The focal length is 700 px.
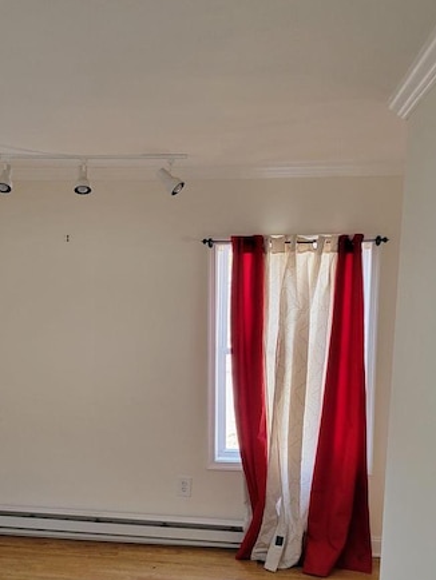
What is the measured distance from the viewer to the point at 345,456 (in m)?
4.39

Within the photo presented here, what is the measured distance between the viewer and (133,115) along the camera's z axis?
2.62 meters

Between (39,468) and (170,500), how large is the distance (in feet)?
3.07

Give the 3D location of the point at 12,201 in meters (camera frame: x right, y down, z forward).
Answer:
(-1.35, -0.59, 4.51)

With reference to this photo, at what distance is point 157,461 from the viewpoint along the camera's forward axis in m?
4.62

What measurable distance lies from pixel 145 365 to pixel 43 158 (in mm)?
1496

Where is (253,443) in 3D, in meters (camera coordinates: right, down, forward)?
(0.22, 0.98, 4.44)

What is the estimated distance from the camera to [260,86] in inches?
84.8

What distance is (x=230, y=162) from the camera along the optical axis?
422 cm

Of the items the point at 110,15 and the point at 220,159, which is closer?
the point at 110,15

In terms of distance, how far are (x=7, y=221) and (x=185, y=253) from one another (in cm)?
120

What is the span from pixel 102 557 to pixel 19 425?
105 centimetres

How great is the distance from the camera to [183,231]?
14.7 feet

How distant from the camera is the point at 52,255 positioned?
4.52 m

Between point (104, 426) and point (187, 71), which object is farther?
point (104, 426)

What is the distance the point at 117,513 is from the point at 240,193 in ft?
7.53

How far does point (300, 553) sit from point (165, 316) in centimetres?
174

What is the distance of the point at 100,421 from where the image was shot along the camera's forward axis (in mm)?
4608

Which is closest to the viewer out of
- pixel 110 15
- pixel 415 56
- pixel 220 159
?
pixel 110 15

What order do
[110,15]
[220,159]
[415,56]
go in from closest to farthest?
1. [110,15]
2. [415,56]
3. [220,159]

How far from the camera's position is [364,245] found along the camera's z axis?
4.45 meters

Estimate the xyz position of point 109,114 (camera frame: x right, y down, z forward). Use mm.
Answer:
(-406, -646, 2583)
